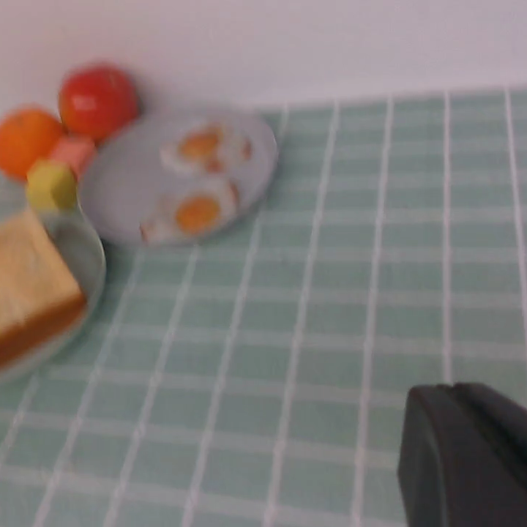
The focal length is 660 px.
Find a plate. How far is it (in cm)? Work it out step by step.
Location: (176, 178)
Edge pixels: (79, 189), (274, 166)
Span in the image = √((274 − 79)² + (189 − 166)²) = 196 px
Real span ≈ 18.0 cm
Depth = focal length × real span ÷ span in the image = 660 × 18.0 ÷ 196 = 60.6 cm
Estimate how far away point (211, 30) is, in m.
0.617
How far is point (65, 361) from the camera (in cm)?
50.8
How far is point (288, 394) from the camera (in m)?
0.438
